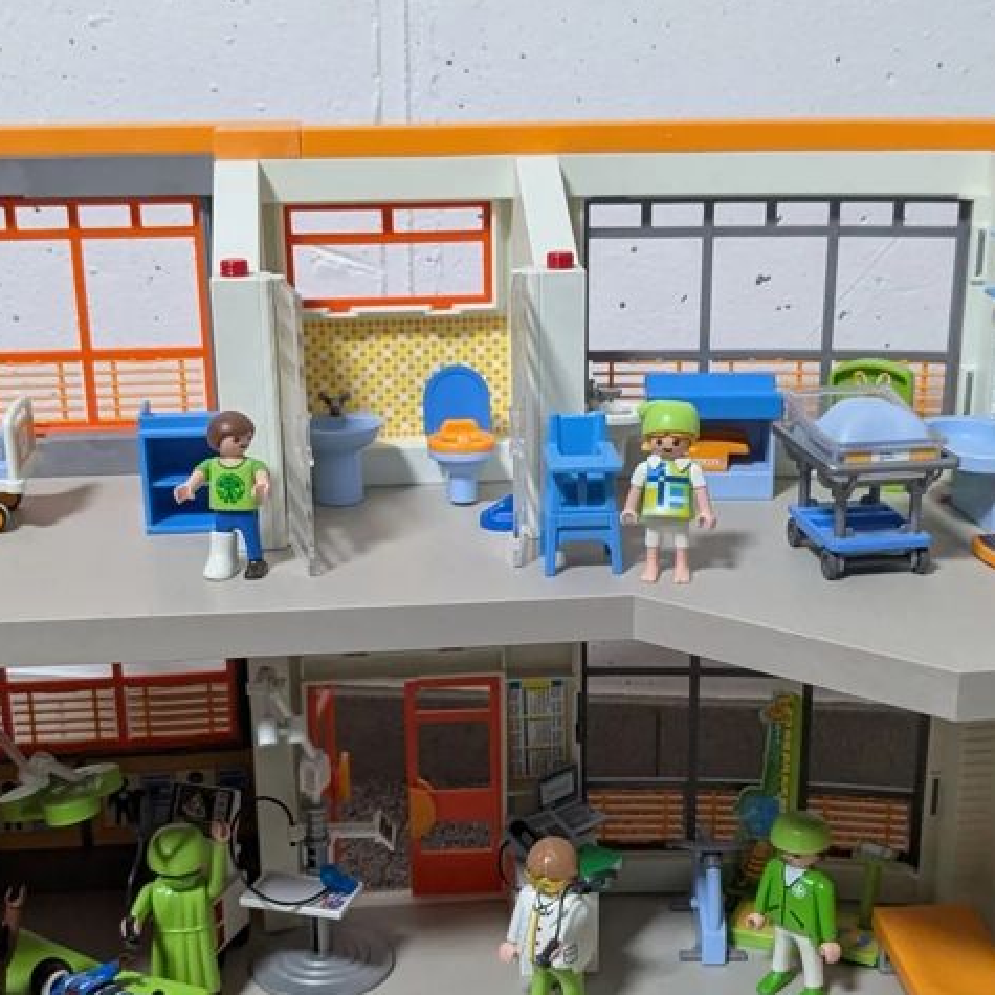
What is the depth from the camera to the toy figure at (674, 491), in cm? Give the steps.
Edge pixels: (649, 400), (680, 585)
True span parallel to the image plane: about 5.8 cm
Apparent span = sqrt((680 - 649)^2 + (585 - 400)^2) = 188 px
Focal length: about 1630 px
Depth = focal length * true span / apparent span = 1630 * 5.8 / 188 = 50.3 cm
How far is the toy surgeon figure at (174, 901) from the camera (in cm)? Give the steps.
Edge pixels: (181, 821), (173, 980)
True span parallel to the image plane: about 5.9 cm
Apparent span = sqrt((181 - 173)^2 + (980 - 821)^2) = 159 px
Depth = focal length * true span / apparent span = 1630 * 5.9 / 159 = 60.5 cm
